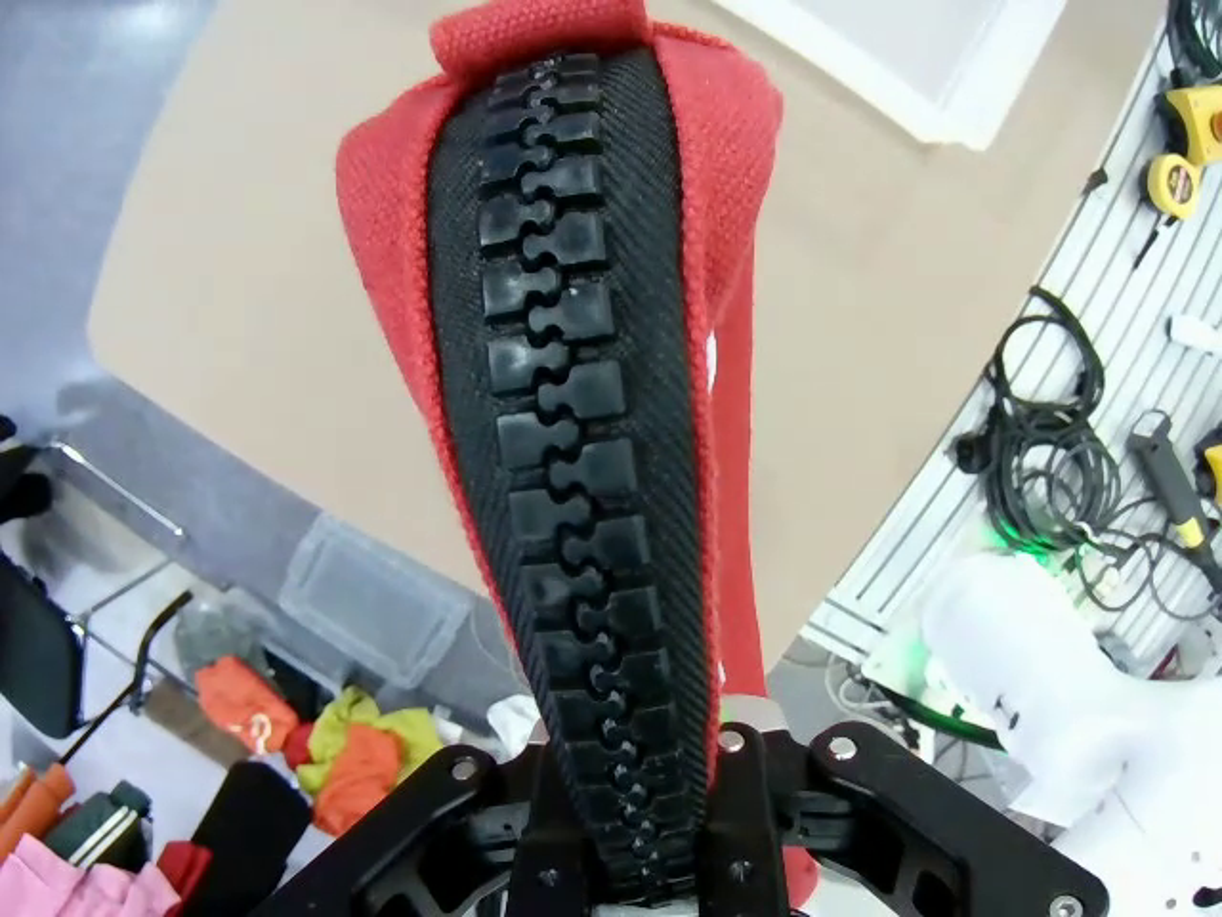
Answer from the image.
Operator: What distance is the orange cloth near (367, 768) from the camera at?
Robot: 1394 millimetres
